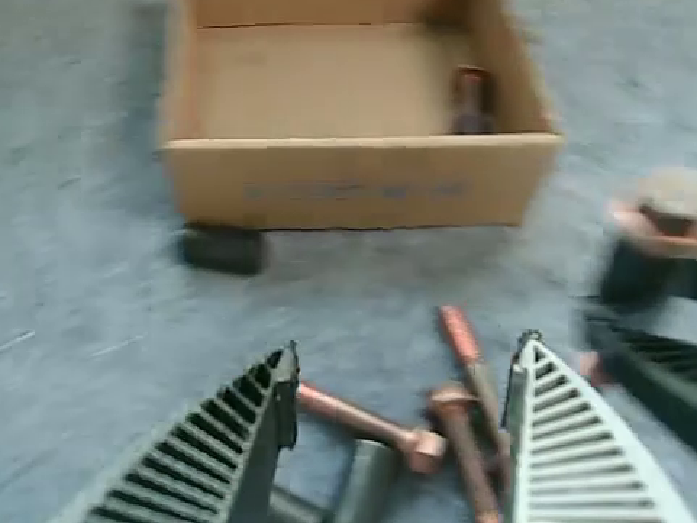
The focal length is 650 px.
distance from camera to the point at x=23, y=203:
29.1 cm
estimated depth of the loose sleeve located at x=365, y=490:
20.6 cm
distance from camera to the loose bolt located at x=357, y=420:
22.5 cm
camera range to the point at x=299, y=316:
25.8 cm
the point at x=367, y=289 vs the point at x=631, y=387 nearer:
the point at x=631, y=387
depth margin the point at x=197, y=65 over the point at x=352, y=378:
9.6 cm
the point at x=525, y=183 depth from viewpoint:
26.6 cm
